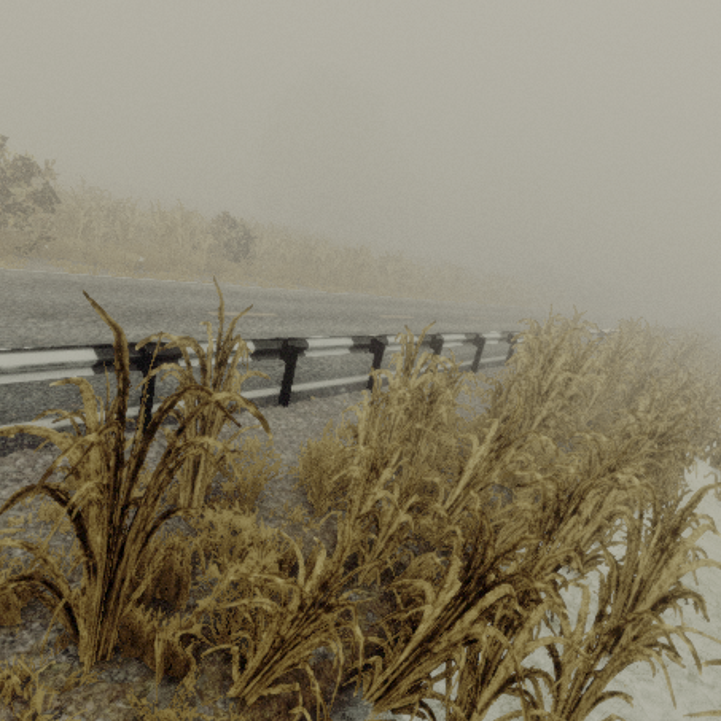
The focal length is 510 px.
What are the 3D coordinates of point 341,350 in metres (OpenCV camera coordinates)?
(-0.28, -0.15, 8.33)

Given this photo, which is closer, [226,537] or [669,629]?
[669,629]

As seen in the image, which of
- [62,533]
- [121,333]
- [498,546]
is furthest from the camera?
[498,546]

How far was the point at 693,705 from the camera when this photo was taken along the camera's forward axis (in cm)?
411

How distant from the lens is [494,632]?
8.51 feet

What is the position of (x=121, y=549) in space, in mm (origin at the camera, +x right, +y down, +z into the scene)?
(-1258, 1012, 2828)

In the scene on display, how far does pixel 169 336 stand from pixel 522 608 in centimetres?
315

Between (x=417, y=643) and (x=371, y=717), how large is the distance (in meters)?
0.66

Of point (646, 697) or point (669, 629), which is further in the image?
point (646, 697)

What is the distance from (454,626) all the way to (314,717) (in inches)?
43.4

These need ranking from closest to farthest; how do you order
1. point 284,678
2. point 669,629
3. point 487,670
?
point 669,629, point 487,670, point 284,678

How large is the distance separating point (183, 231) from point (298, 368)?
35.4 ft

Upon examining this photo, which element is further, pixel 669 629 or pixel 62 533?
pixel 62 533

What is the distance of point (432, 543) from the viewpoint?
4.85 metres

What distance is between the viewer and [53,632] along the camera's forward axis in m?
3.17

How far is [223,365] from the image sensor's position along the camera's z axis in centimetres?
419

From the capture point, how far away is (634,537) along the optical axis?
3.98 m

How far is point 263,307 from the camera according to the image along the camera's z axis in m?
12.5

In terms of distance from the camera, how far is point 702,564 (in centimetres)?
364

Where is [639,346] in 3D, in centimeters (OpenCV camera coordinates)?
(767, -40, 1333)
